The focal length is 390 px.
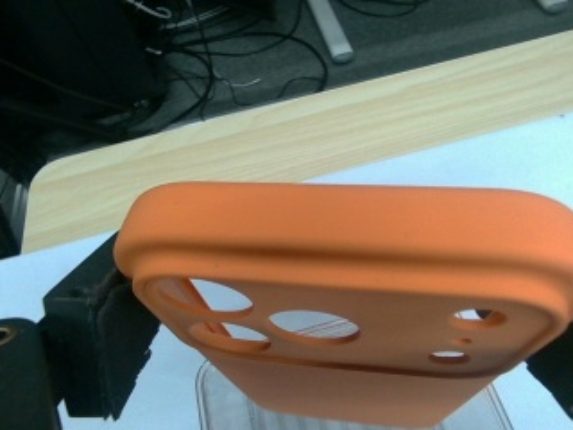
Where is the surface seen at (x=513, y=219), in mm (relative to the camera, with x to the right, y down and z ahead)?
(33, 1, 55)

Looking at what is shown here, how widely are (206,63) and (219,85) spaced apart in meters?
0.13

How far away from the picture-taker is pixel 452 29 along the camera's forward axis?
4.452 ft

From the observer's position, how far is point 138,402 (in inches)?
8.54

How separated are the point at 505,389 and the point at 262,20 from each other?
1.58 metres

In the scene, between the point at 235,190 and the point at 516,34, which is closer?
the point at 235,190

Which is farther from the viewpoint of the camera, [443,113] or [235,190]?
[443,113]

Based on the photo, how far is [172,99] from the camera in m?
1.37

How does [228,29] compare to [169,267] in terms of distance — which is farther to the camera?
[228,29]

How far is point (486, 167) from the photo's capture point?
259 mm

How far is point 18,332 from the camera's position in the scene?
0.220 ft

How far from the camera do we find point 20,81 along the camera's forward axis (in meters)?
1.08

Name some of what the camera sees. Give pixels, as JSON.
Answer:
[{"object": "orange phone case", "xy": [359, 296]}]

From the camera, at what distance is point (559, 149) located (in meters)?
0.26

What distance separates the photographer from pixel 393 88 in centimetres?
33.2

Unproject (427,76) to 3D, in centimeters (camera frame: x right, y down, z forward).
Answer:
(12.1, -12.0, 33.4)

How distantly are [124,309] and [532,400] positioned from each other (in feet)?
0.68

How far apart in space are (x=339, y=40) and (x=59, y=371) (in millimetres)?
1451
